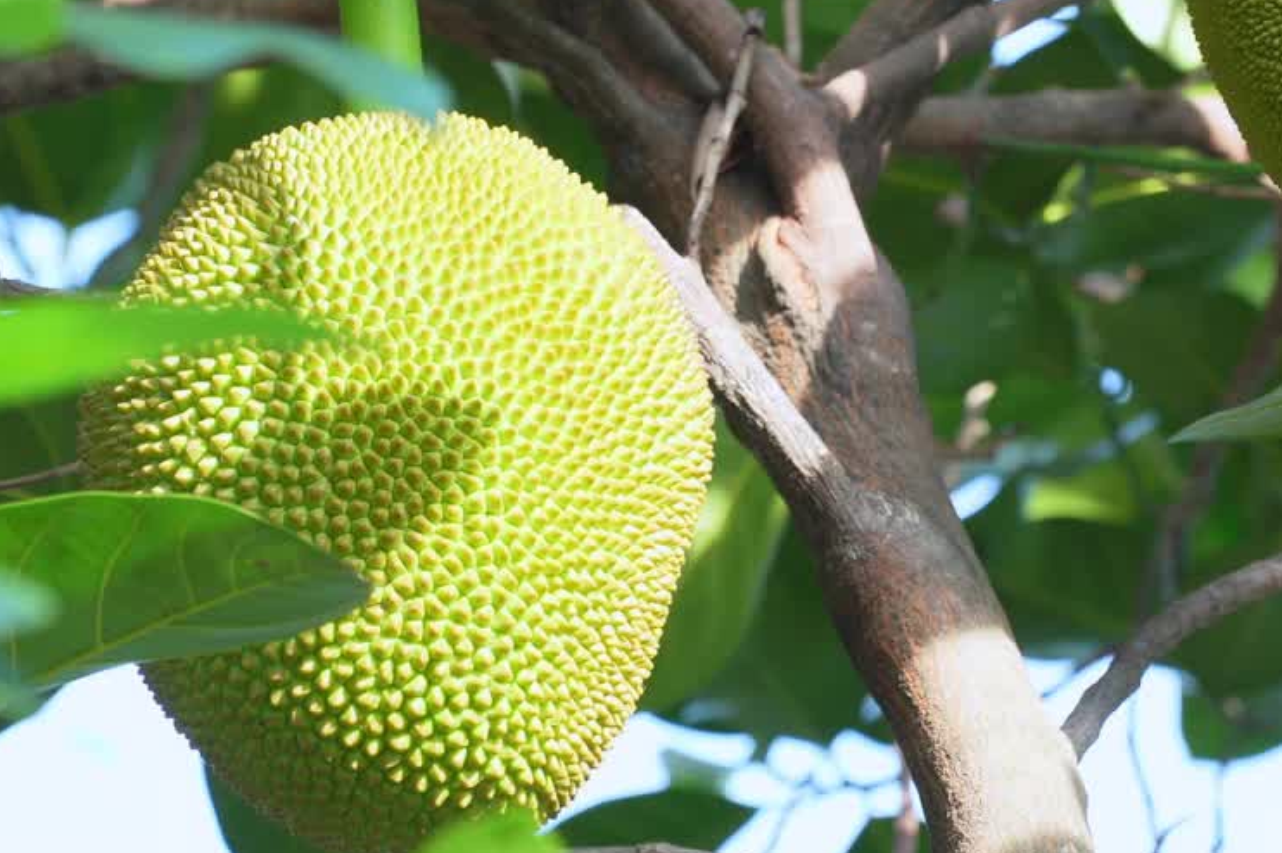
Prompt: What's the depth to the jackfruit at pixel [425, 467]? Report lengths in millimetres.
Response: It's 1352 mm away.

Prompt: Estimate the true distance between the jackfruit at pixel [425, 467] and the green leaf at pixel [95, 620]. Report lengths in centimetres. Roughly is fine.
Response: I'd say 15 cm.

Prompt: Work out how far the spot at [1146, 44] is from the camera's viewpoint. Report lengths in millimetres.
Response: 2343 mm.

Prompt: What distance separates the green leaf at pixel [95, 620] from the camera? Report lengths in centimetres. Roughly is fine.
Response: 129 cm, roughly.

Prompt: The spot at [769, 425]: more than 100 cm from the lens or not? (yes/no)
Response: Yes.

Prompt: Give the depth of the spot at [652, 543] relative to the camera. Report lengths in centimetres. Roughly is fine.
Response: Its depth is about 143 cm.

